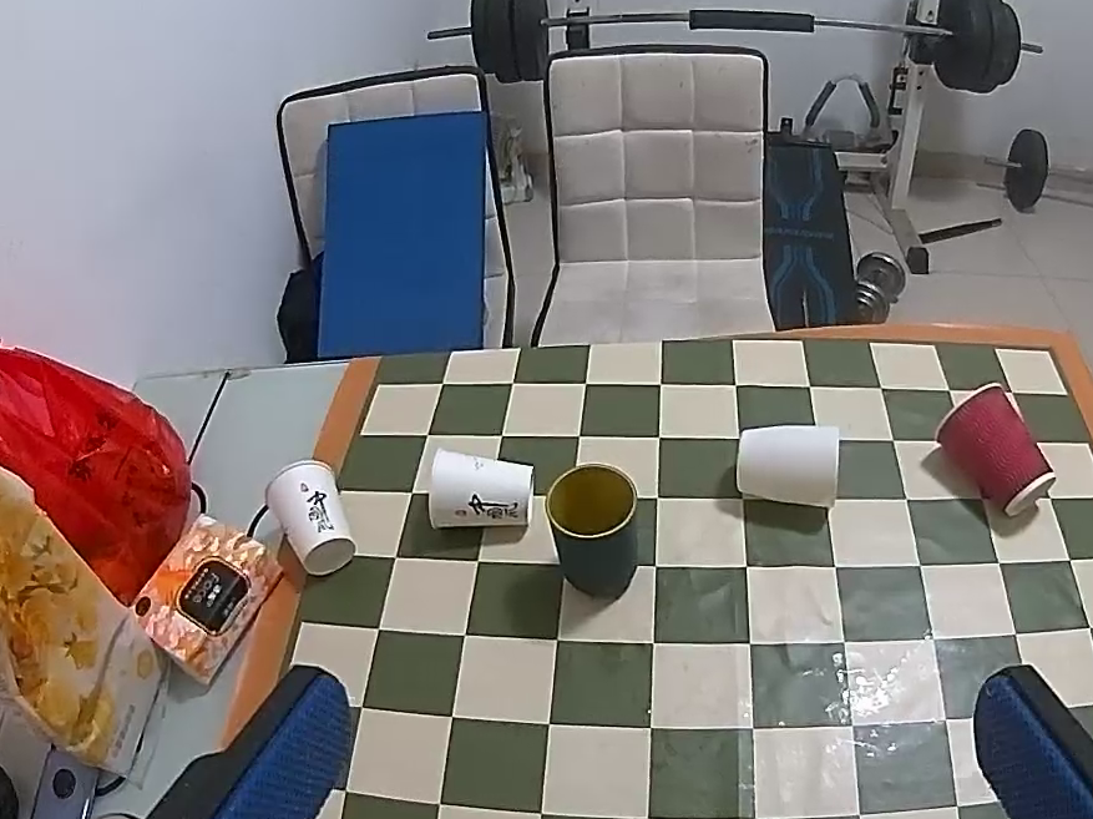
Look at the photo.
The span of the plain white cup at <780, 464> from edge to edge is 0.088 m.
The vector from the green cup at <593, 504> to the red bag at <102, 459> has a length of 0.466 m.
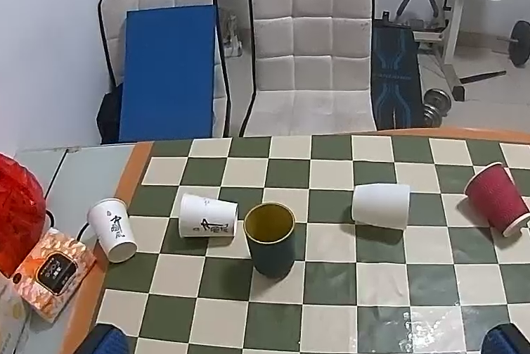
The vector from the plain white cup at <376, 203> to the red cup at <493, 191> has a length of 0.199 m.
